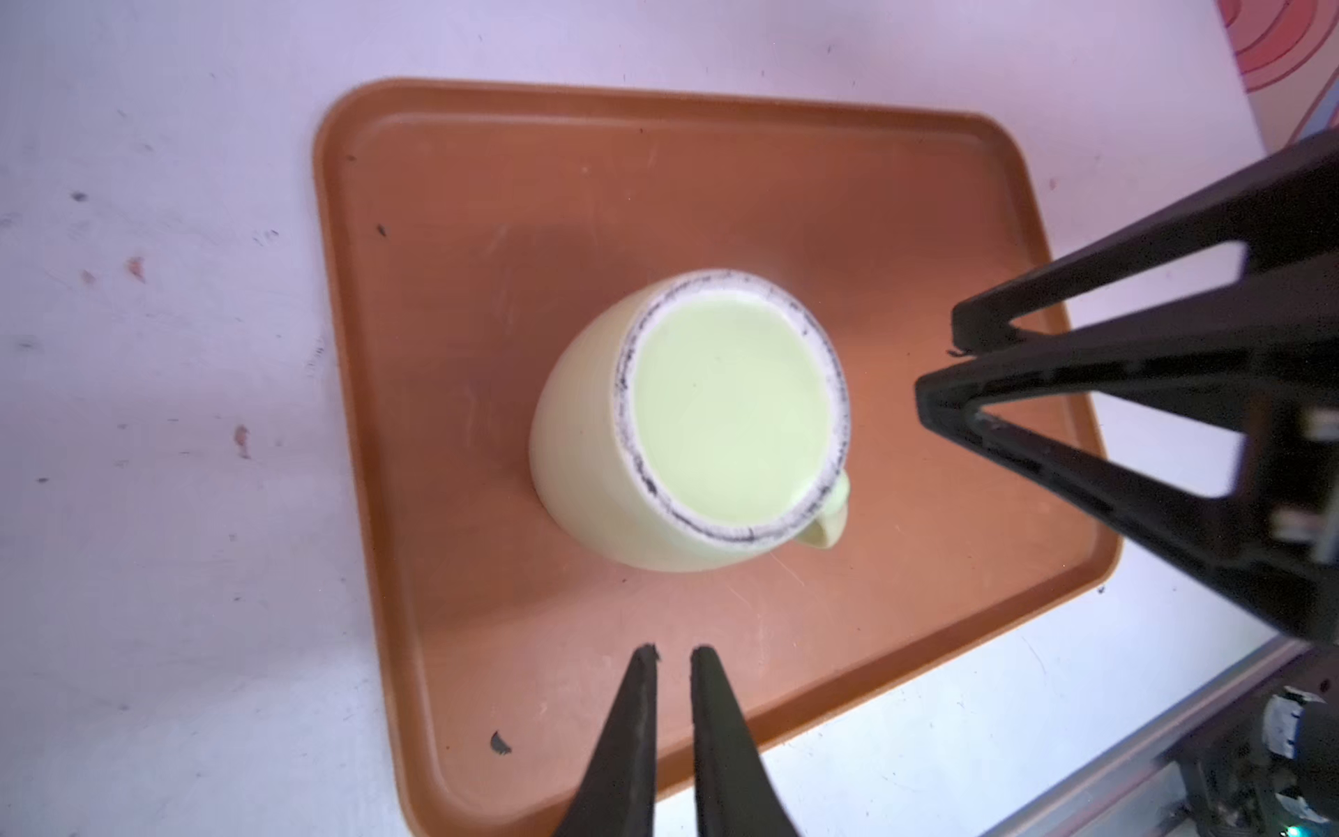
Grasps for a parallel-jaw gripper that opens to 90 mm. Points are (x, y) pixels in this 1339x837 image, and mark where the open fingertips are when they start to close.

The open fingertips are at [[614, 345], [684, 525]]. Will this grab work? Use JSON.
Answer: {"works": false, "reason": "too_narrow"}

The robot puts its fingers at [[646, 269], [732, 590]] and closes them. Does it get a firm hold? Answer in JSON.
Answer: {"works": true}

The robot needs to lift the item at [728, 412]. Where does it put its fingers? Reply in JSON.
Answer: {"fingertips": [[627, 268], [741, 582]]}

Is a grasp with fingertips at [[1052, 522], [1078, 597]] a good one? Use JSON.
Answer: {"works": false, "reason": "off_balance"}

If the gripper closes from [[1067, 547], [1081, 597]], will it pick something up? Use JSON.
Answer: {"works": false, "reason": "off_balance"}

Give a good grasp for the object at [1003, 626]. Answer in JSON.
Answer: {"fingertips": [[961, 607], [978, 663]]}

